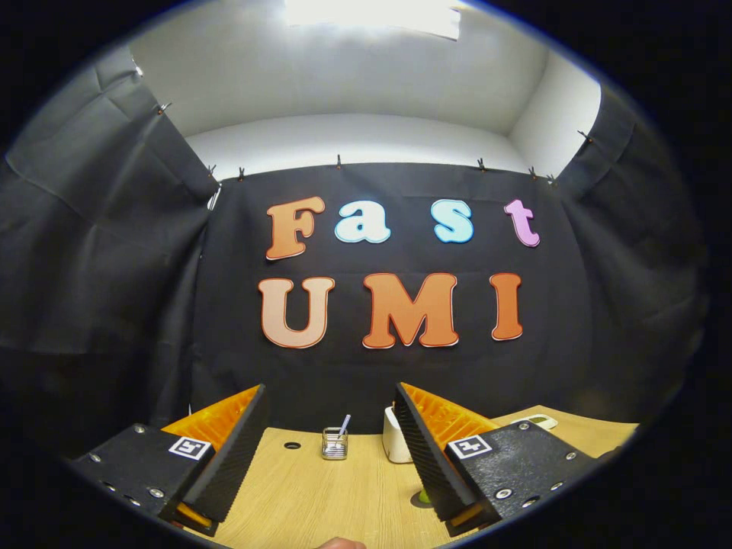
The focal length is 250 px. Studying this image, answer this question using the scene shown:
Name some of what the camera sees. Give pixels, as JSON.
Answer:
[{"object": "tabletop", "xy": [312, 496]}]

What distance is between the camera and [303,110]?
1.748 m

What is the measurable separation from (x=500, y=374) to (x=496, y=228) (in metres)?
0.699

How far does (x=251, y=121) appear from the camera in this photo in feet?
5.689

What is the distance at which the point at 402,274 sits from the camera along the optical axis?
90.4 centimetres

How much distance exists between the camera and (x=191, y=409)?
653 mm

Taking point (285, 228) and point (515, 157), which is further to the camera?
point (515, 157)

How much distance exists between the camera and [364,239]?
3.153ft

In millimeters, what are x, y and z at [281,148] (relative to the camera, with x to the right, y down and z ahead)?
(-616, -1138, 1632)

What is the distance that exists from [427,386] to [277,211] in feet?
3.297

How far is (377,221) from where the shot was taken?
99.4cm

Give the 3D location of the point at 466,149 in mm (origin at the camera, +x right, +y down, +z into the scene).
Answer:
(918, -1254, 1821)

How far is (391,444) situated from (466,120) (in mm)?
2891

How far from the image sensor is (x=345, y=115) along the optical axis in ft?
6.116

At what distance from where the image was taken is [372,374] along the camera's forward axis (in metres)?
0.776

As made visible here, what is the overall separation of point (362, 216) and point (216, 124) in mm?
2026

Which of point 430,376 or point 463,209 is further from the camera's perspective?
point 463,209

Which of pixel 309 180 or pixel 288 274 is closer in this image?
pixel 288 274
